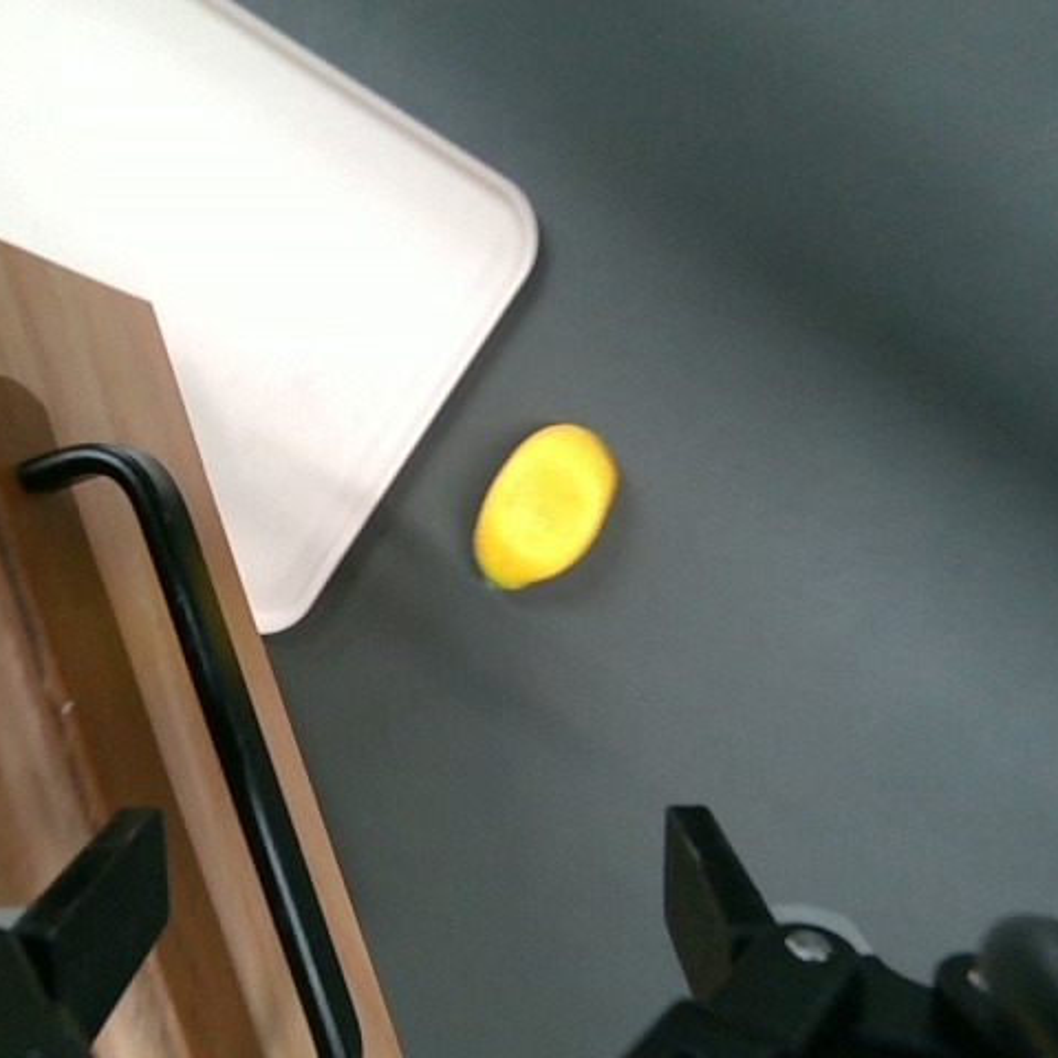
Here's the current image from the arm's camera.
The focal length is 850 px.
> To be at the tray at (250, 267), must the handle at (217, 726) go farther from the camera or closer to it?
farther
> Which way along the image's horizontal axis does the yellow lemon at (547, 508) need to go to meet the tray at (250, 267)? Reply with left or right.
left
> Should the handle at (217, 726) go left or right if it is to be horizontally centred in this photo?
right
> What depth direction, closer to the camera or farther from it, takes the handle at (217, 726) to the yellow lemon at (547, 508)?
farther
